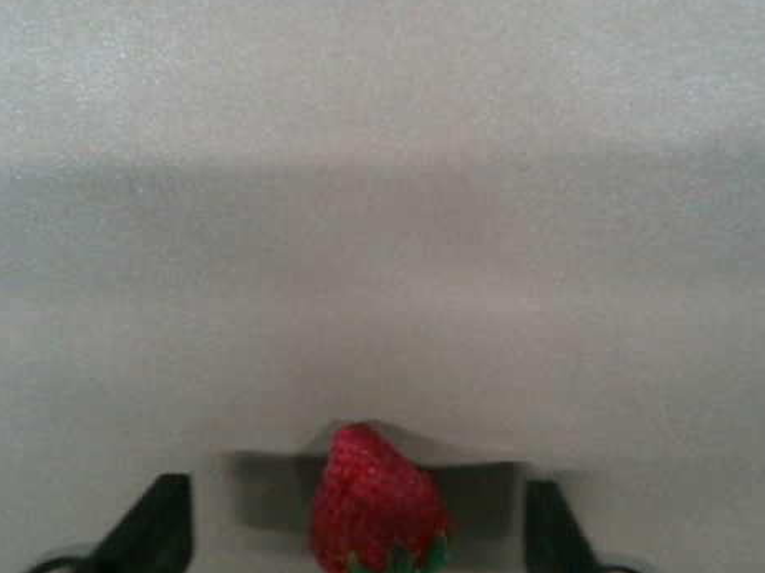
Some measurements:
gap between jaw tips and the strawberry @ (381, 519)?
3.2 centimeters in a straight line.

